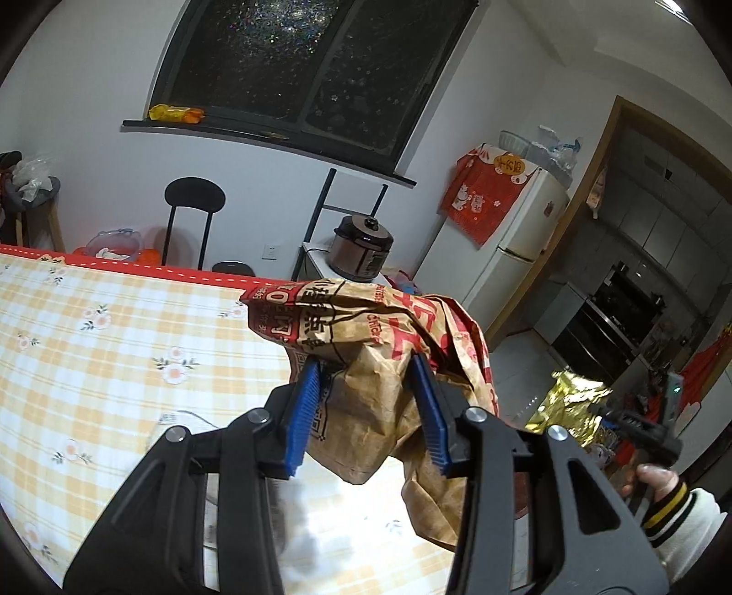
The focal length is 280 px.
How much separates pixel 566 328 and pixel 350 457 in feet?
11.005

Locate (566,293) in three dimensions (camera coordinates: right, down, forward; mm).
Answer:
(2215, -2, 2550)

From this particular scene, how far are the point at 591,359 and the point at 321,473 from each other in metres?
3.246

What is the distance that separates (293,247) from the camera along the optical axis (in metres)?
1.524

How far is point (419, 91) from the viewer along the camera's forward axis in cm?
134.4

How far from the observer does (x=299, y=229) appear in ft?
4.805

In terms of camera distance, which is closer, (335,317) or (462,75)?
(335,317)

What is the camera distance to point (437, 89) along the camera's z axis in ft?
4.263

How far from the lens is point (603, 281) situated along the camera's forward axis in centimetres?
250.2

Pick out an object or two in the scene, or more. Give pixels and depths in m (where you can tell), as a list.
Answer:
- gold foil wrapper (571, 407): 0.311 m
- white fridge (512, 228): 1.315 m
- rice cooker (363, 249): 1.247 m
- black chair (194, 195): 0.826 m
- yellow checked table (114, 347)
- crumpled brown paper bag (366, 330): 0.109 m

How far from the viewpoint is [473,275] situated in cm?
152.3

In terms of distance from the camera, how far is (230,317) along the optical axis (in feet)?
1.506

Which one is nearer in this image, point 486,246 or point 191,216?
point 191,216

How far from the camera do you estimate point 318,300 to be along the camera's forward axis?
0.117m

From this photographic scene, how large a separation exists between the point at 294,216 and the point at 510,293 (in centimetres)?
143.6

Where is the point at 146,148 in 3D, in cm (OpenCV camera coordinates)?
(-92.0, -60.5, 78.9)

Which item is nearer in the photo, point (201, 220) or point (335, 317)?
point (335, 317)

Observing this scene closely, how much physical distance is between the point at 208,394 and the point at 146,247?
118.1cm
